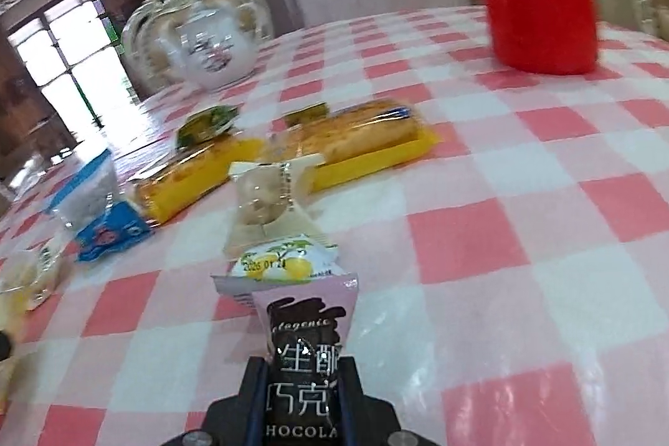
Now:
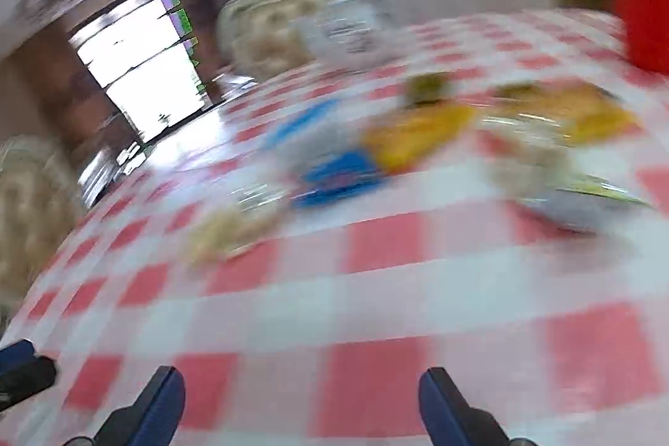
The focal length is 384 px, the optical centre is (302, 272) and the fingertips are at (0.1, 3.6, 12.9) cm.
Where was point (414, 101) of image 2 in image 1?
[192, 142]
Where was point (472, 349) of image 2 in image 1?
[124, 432]
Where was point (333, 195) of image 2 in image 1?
[104, 251]
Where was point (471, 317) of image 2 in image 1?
[135, 399]
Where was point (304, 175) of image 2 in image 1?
[80, 233]
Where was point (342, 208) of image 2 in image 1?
[107, 264]
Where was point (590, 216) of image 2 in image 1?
[249, 295]
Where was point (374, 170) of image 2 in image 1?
[140, 223]
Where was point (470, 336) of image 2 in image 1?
[128, 417]
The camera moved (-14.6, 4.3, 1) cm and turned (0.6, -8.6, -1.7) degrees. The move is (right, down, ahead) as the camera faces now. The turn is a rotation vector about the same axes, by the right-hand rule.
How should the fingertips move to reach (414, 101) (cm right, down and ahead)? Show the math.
Match in image 1: (192, 142)
Lens distortion: too large to triangulate
Depth by eye ≈ 29.8 cm
Right of the camera ≈ 9.7 cm
Down from the camera ≈ -14.8 cm
From the fingertips = (right, down, depth) - fingertips = (9.7, -14.8, 29.8) - (0.1, 3.6, 12.9) = (9.6, -18.4, 16.9) cm
Would the fingertips close on that exact spot? no
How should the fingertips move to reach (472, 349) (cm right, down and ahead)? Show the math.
Match in image 1: (124, 432)
Lens distortion: too large to triangulate
Depth by eye ≈ 16.7 cm
Right of the camera ≈ 8.1 cm
Down from the camera ≈ 3.7 cm
From the fingertips = (right, down, depth) - fingertips = (8.1, 3.7, 16.7) - (0.1, 3.6, 12.9) = (8.0, 0.1, 3.8) cm
Would the fingertips close on that exact spot? no
